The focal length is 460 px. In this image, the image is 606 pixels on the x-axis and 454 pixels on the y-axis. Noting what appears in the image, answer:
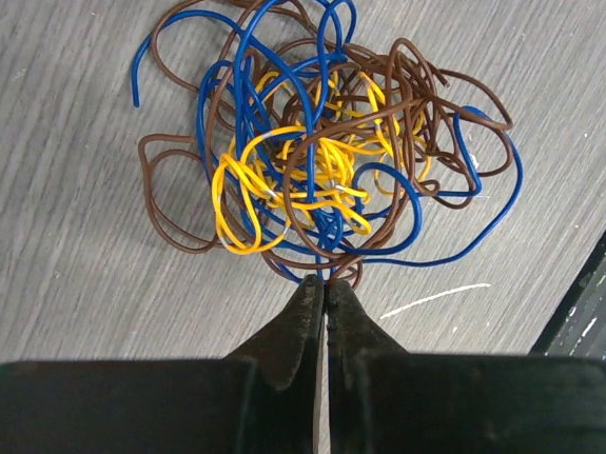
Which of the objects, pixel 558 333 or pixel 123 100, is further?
pixel 558 333

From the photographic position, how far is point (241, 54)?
5.61 inches

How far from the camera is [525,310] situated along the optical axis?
0.262m

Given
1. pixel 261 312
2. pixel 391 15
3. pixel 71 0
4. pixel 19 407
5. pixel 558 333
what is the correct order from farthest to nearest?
pixel 558 333 > pixel 261 312 > pixel 391 15 > pixel 71 0 > pixel 19 407

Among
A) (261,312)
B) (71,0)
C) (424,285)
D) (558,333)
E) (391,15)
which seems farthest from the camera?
(558,333)

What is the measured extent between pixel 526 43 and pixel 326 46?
100mm

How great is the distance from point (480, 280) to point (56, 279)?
0.199 metres

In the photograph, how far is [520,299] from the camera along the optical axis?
0.842 ft

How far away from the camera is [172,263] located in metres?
0.182

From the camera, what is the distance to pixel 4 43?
0.143 m

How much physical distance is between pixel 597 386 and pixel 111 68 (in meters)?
0.162

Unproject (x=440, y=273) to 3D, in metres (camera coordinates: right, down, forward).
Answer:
(0.070, 0.024, 0.230)

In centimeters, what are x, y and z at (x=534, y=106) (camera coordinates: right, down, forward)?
(11.4, -5.9, 21.6)

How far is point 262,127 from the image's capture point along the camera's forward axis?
0.154 m

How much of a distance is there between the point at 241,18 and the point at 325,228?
0.079m

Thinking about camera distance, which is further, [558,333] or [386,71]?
[558,333]

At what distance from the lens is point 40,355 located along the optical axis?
177mm

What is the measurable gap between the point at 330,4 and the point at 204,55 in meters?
0.048

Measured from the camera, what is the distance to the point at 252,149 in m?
0.145

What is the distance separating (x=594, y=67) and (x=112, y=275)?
0.245 meters

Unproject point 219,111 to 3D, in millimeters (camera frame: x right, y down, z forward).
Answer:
(-30, -42, 169)

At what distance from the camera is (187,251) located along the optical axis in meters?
0.180
